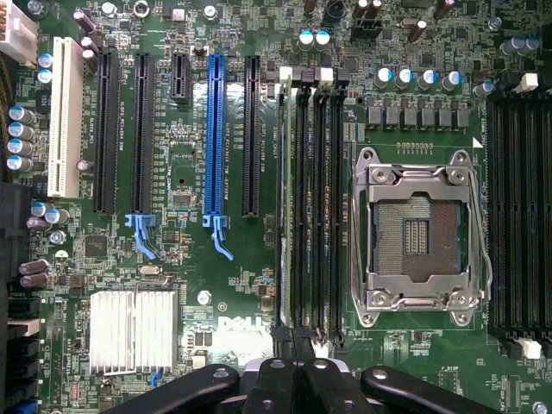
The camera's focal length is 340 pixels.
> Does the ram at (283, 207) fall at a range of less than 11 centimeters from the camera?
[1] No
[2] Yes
1
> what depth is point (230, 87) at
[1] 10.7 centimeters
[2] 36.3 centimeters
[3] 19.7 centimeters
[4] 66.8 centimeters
3
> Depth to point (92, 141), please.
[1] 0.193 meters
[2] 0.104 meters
1
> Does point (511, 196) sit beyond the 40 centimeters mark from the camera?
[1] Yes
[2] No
2
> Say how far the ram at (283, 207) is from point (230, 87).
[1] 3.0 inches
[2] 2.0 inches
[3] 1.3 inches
1
